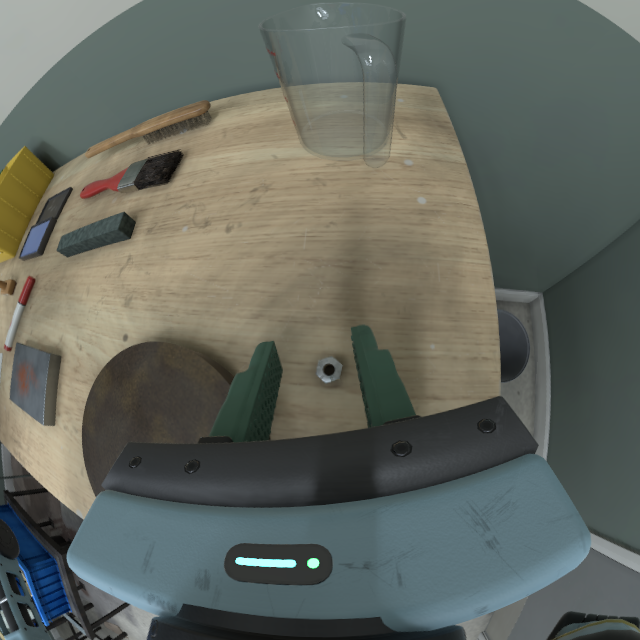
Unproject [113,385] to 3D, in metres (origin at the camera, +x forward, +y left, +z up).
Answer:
(0.191, 0.179, -0.057)

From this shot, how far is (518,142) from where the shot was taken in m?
0.348

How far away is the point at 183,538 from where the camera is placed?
38 mm

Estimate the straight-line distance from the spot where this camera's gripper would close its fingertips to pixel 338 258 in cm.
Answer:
9.7

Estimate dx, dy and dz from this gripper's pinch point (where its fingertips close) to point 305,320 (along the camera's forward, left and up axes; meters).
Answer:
(0.058, 0.008, 0.016)

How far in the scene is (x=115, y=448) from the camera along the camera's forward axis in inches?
6.91

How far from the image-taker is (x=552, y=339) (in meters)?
0.852

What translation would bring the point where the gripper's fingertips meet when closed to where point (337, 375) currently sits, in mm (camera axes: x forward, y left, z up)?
(36, -15, -22)

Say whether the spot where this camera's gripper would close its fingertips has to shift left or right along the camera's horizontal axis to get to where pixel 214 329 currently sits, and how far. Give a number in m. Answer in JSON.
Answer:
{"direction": "left", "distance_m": 0.084}

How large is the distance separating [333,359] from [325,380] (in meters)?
0.016

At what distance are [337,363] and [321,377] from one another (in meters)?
0.015

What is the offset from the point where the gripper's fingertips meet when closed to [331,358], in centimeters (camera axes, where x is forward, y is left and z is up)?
(4.0, -1.0, -1.1)

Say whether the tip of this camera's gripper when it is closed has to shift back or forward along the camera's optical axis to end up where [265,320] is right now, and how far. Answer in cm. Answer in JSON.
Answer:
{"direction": "forward", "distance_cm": 6.2}

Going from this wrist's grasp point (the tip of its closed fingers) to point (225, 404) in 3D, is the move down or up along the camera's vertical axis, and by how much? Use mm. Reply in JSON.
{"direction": "down", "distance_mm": 17}

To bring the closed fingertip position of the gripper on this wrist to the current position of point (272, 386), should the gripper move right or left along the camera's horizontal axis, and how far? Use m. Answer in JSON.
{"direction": "left", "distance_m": 0.020}

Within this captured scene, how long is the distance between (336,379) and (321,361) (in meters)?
0.016

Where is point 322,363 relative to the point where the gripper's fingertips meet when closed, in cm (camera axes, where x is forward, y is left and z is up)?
(4.0, -0.4, -1.4)

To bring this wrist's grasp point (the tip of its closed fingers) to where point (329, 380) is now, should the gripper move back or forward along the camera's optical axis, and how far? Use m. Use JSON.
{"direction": "forward", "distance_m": 0.036}

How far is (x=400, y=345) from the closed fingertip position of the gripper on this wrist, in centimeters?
7.5

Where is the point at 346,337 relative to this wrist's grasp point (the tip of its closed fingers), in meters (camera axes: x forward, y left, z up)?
(0.051, -0.022, 0.003)
